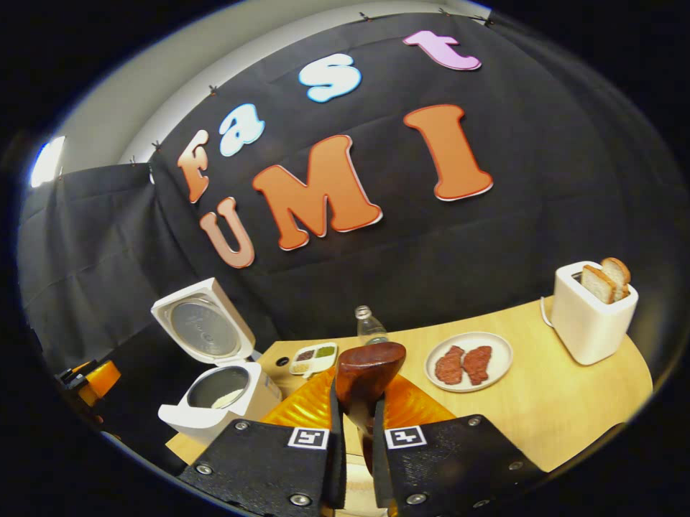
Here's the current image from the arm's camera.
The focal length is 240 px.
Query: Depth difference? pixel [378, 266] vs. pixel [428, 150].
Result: approximately 6.5 in
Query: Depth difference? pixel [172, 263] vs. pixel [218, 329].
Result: approximately 15.3 in
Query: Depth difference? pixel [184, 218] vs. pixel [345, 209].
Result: approximately 5.9 in
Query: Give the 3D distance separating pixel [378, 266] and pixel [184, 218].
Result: approximately 31.3 in
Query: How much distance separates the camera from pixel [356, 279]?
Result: approximately 27.0 in
